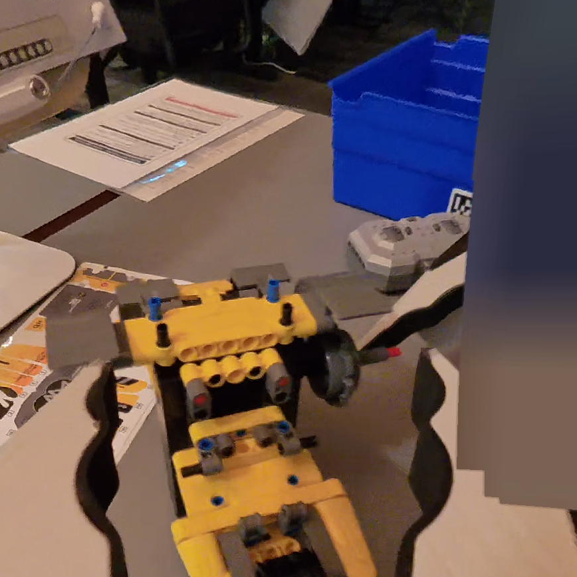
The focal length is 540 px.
Could you work out the distance between the red-tipped axle at (379, 355) and the blue plastic bin at (407, 123)? I need it in metres. Roughly is fine.
0.28 m
How far off is the blue plastic bin at (407, 123) from whoever took this picture? I need it in metres. Roughly is fine.
0.48 m
How far into the scene is pixel (58, 161), counting from the camera? I need it in metres. Roughly is fine.
0.62 m
Using depth, how far is pixel (397, 19) from pixel (9, 375)? I need it in metres. Roughly is fine.
4.30 m
I'd like the distance from the camera to the red-tipped axle at (379, 355). I need it in metres. Roughly is fine.
0.25 m
